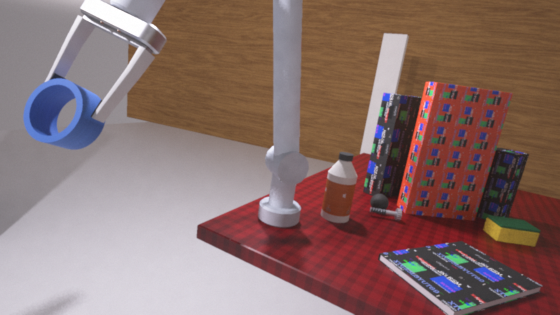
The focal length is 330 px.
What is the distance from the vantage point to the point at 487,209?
84.3 centimetres

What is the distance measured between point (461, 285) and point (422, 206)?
320 mm

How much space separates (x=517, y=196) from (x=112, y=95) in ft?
4.074

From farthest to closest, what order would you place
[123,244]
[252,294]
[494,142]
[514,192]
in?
[123,244] > [252,294] > [514,192] > [494,142]

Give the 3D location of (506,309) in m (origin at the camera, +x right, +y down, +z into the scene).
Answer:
(0.335, 0.224, 0.489)

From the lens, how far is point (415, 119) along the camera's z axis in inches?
35.15

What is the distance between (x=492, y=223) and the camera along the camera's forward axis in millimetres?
745

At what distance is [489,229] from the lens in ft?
2.468

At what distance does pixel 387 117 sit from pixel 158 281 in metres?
1.341

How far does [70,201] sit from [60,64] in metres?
2.158

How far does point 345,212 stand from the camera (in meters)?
0.707

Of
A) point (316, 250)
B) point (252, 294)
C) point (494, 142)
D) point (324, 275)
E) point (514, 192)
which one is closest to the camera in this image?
point (324, 275)

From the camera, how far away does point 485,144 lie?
0.781m

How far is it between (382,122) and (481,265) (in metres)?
0.418

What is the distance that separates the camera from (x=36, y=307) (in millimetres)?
1344

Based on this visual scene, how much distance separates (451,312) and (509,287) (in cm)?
14.6

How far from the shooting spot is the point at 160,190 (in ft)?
8.827

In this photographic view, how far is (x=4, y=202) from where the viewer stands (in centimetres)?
215.6

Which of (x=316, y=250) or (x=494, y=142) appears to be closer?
(x=316, y=250)

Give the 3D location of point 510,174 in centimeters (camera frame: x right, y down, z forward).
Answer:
(55.8, 4.2, 80.0)

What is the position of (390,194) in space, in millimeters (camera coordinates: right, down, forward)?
(311, 104, 925)

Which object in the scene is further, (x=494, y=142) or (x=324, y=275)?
(x=494, y=142)
